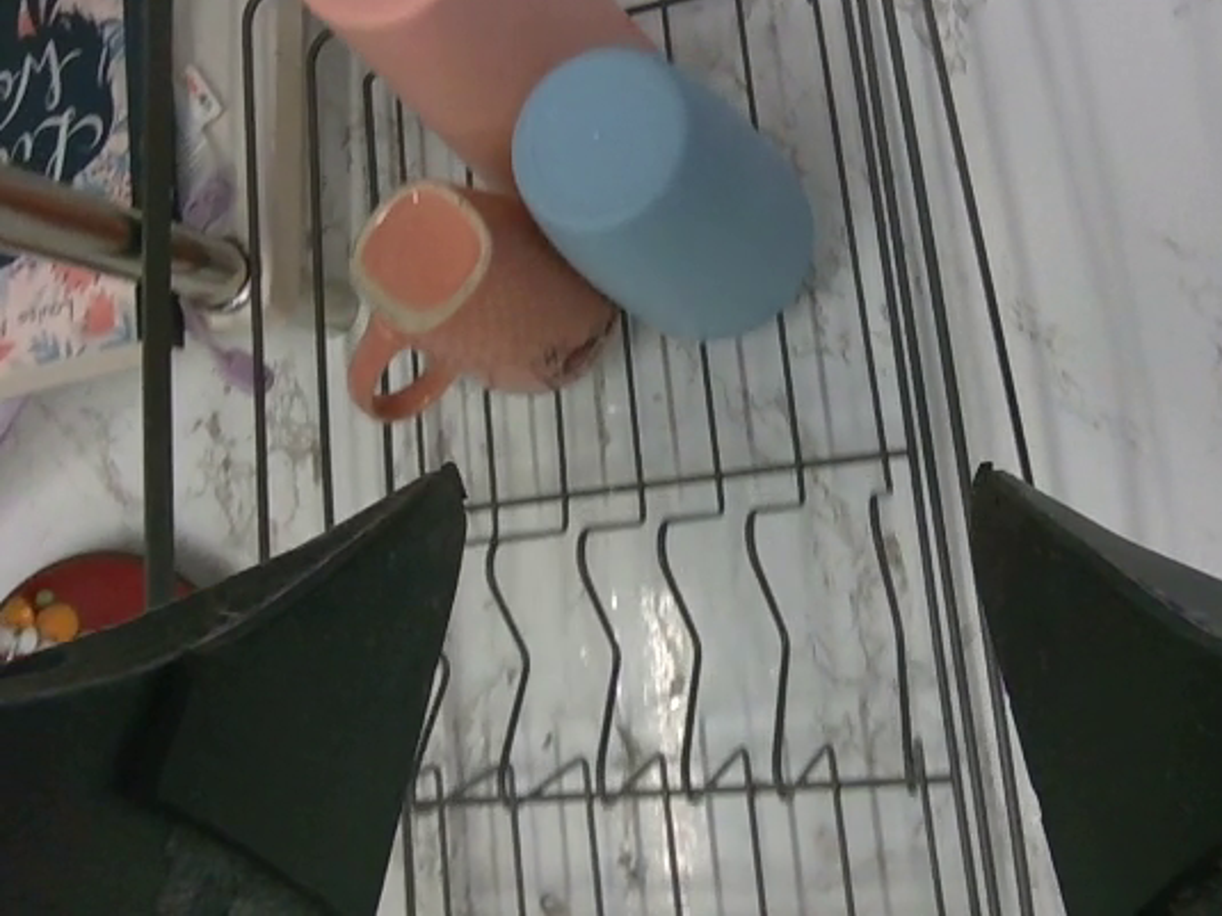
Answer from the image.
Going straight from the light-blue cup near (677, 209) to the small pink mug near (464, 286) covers 0.070 m.
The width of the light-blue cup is 0.065 m.
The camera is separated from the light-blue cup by 0.236 m.
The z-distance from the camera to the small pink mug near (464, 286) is 0.261 m.
